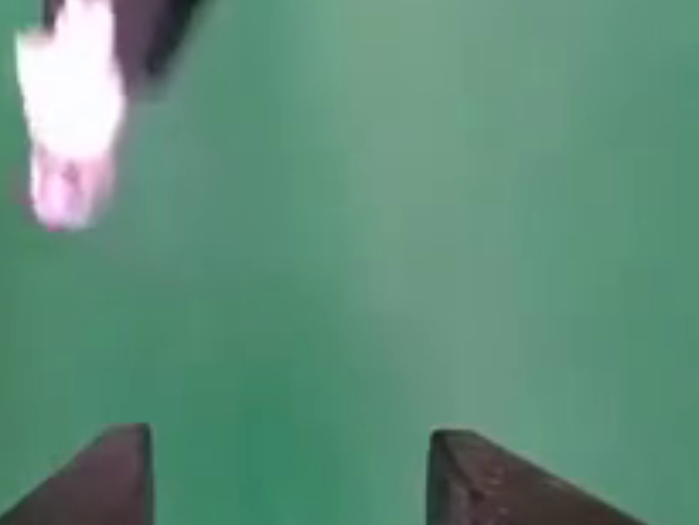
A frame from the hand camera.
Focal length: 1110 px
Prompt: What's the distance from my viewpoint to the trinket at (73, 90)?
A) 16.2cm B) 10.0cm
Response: A

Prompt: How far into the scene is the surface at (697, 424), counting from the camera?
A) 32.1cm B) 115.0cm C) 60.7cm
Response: A

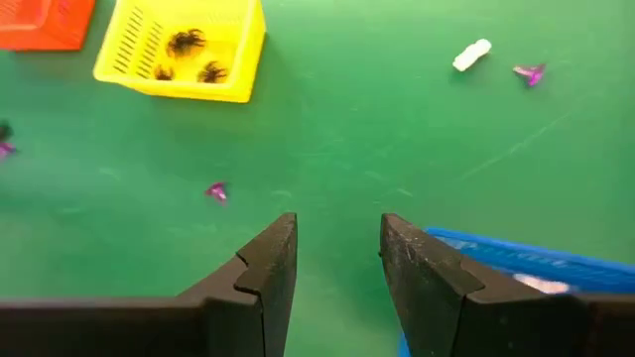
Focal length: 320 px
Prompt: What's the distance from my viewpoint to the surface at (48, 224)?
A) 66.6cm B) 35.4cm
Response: B

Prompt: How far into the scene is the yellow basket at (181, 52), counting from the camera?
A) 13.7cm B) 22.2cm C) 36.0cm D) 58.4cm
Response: C

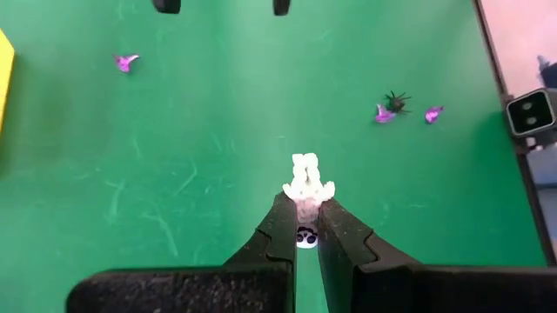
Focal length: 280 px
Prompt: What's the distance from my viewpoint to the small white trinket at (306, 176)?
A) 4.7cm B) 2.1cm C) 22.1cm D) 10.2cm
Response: D

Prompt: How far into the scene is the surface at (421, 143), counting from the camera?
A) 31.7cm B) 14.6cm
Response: A

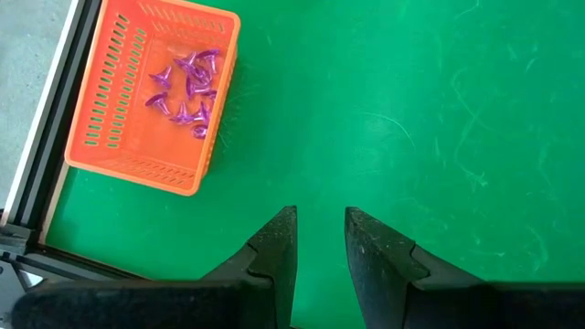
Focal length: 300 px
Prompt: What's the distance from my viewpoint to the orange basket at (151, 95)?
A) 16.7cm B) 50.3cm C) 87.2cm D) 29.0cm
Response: D

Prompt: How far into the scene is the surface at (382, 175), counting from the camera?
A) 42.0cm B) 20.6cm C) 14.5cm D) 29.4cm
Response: D

